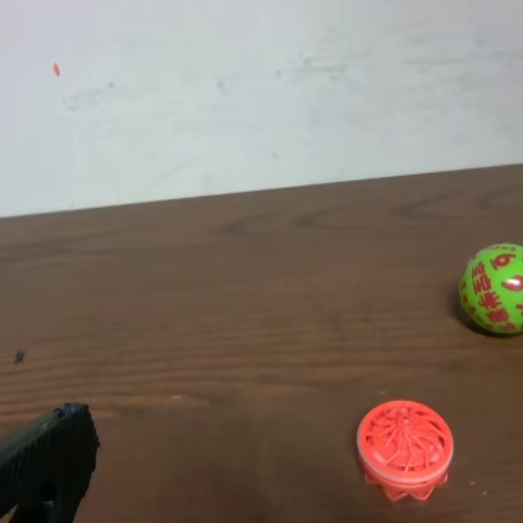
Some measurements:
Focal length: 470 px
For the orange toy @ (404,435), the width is 5 centimetres.
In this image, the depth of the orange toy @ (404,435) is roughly 26 centimetres.
